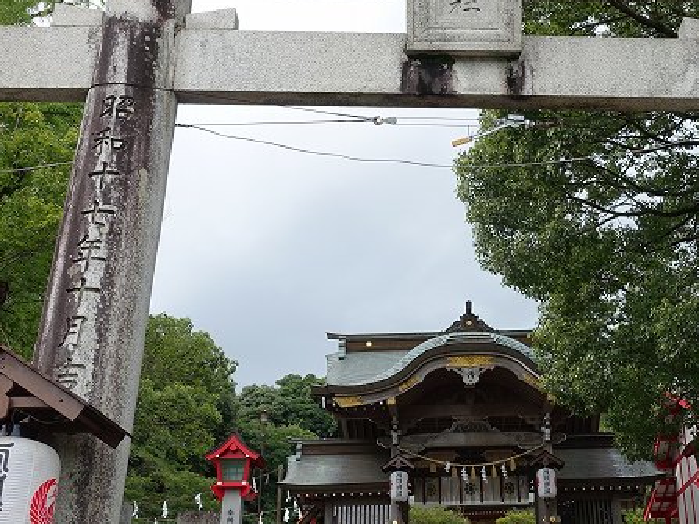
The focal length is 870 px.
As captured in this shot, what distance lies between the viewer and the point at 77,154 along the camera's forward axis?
244 inches

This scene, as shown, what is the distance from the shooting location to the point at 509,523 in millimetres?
25380

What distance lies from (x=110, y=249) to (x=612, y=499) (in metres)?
14.7

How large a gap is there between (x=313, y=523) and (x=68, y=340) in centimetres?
1613

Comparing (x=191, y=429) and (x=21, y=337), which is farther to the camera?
(x=191, y=429)

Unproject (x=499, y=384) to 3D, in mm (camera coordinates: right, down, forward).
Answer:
(3096, 2509, 17700)

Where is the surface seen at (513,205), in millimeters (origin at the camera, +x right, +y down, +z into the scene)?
(2228, -763, 11631)

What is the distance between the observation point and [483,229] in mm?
12150

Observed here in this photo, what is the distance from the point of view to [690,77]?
6.20m

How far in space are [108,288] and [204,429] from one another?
24.0 meters

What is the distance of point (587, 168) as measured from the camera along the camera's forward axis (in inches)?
427

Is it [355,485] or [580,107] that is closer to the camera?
[580,107]

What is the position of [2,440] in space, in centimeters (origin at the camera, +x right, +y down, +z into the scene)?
(-186, 96, 497)

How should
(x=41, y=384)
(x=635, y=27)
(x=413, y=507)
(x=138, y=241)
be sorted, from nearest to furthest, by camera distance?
(x=41, y=384) → (x=138, y=241) → (x=635, y=27) → (x=413, y=507)

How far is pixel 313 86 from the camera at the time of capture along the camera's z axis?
6277 millimetres

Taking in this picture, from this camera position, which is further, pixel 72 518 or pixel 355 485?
pixel 355 485

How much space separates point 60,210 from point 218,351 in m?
27.0

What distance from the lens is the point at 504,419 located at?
58.4 ft

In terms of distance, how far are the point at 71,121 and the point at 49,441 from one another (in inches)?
490

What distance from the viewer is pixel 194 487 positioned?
27360 millimetres

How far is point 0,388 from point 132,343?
2.84ft

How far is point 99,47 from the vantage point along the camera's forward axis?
6.34m

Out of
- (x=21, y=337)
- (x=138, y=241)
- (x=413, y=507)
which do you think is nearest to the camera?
(x=138, y=241)
